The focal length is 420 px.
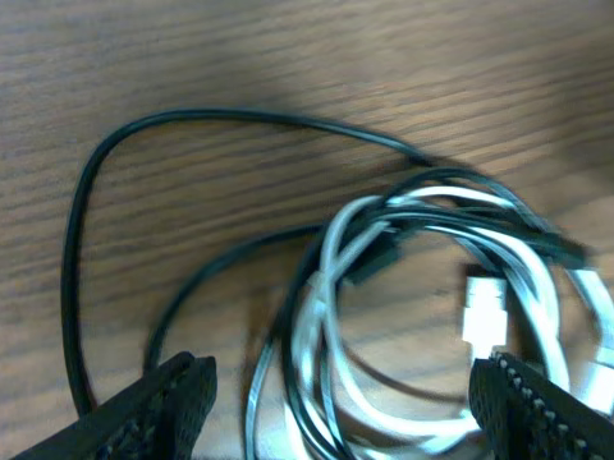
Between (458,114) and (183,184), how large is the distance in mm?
120

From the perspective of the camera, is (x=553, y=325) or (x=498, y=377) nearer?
(x=498, y=377)

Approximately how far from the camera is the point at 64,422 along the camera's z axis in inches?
5.71

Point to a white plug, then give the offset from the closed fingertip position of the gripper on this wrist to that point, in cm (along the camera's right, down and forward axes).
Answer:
(484, 311), offset (6.4, -0.1, 6.9)

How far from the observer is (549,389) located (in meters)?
0.07

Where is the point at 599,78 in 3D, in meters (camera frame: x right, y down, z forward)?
(0.145, -0.075, 0.192)

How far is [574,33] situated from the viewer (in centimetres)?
19.3

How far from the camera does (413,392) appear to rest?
0.526 feet

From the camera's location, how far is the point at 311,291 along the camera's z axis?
0.16 meters

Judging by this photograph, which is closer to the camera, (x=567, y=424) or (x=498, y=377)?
(x=567, y=424)

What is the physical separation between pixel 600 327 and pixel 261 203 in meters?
0.16

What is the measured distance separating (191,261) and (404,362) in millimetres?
91

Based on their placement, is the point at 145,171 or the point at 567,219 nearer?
the point at 145,171

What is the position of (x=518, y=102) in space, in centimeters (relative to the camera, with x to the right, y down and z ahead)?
(9.8, -5.9, 18.4)

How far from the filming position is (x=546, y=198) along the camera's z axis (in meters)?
0.18

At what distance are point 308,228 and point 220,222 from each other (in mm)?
33

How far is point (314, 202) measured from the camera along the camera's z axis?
165mm

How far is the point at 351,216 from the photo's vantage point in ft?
0.50
